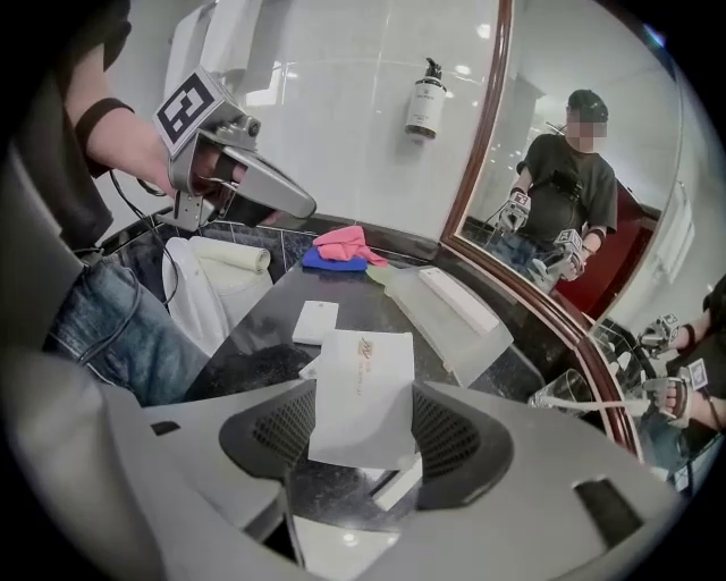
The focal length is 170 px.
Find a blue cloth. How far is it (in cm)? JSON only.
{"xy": [311, 259], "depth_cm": 39.8}
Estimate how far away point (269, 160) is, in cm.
36.7
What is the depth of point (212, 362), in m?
0.19
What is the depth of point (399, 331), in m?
0.30
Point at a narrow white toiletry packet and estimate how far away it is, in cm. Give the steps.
Position in the image: (319, 316)
Endpoints: (298, 320), (335, 325)
Span in pixels = sqrt((335 - 298)^2 + (325 - 320)^2) = 37 px
Physical span: about 6.1 cm
Depth = focal length * physical span / span in pixels = 170 * 6.1 / 37 = 28.0 cm
